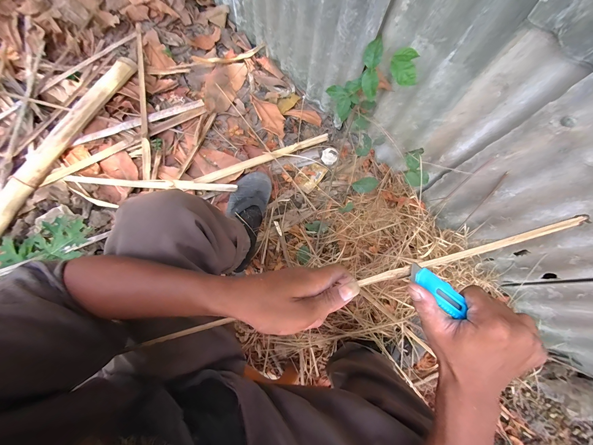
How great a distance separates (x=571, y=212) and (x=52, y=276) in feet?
2.70

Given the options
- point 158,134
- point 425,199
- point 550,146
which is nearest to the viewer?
point 550,146

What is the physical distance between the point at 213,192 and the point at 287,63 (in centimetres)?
52.5

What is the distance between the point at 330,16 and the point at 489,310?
71.3 cm

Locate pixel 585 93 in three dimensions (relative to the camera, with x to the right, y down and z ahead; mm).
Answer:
(438, -195, 377)

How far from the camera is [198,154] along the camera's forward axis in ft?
2.81

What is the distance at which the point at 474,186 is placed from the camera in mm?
636

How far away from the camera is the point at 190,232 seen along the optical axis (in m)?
0.33

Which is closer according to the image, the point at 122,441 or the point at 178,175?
the point at 122,441

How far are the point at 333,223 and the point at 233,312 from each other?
58.0cm

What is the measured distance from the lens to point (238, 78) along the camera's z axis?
92.9 centimetres

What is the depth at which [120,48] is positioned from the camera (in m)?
0.95

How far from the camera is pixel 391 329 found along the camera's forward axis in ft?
2.24

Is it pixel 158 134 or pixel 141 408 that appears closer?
pixel 141 408

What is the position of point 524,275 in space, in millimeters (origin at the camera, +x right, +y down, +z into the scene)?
(592, 137, 648)

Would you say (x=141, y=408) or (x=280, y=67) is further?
(x=280, y=67)

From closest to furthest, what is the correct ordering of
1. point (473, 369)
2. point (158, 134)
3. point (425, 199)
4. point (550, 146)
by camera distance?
point (473, 369) < point (550, 146) < point (425, 199) < point (158, 134)

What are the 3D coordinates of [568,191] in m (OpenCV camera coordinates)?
(0.519, -0.059, 0.476)

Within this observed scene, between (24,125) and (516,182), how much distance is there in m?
1.44

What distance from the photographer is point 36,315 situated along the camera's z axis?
232 mm

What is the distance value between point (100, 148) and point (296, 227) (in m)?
0.72

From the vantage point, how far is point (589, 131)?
15.91 inches

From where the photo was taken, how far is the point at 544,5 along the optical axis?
362mm
